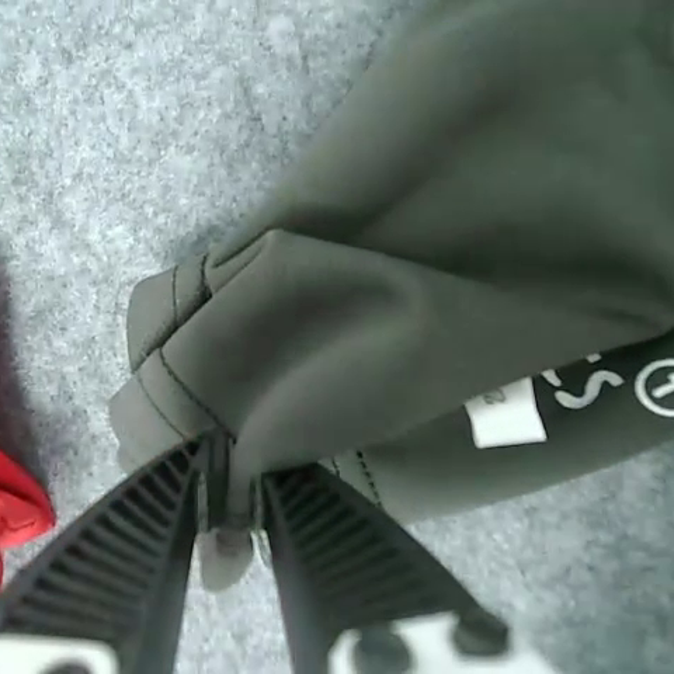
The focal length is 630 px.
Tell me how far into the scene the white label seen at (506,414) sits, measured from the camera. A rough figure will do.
It's 14 centimeters away.
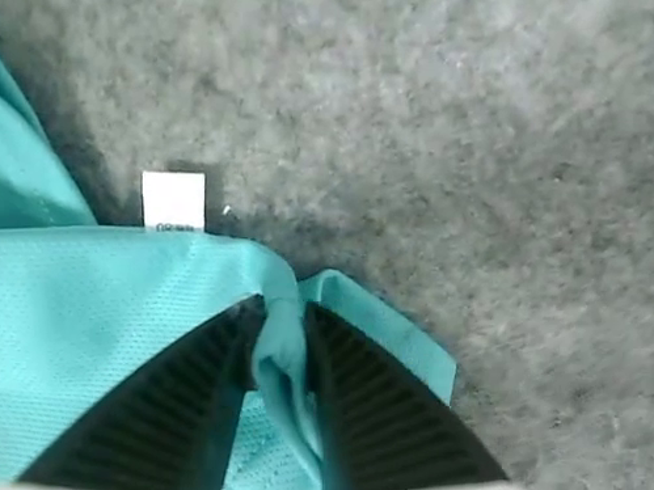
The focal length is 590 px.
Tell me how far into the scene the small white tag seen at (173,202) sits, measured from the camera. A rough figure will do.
It's 13 centimeters away.
